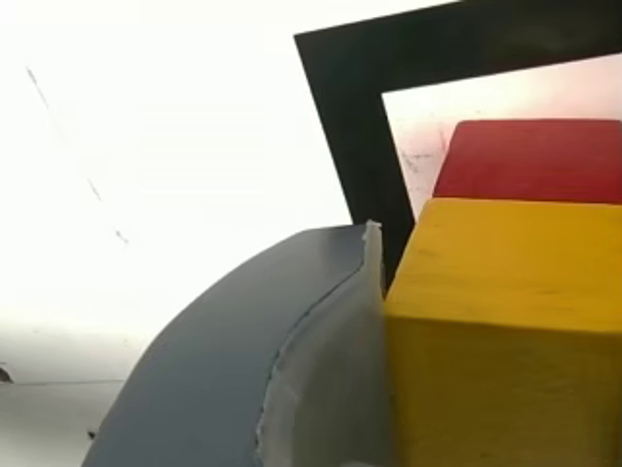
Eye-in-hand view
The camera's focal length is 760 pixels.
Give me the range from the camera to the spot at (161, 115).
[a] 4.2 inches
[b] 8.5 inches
b
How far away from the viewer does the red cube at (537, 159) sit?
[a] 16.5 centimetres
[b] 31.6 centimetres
a
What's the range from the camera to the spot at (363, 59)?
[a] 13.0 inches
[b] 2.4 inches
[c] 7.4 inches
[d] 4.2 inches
c
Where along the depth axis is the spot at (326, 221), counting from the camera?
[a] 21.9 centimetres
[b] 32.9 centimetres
a
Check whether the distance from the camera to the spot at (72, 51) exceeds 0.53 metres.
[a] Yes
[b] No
b
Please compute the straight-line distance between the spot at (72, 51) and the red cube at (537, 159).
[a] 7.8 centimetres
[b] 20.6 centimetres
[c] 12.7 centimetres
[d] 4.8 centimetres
c
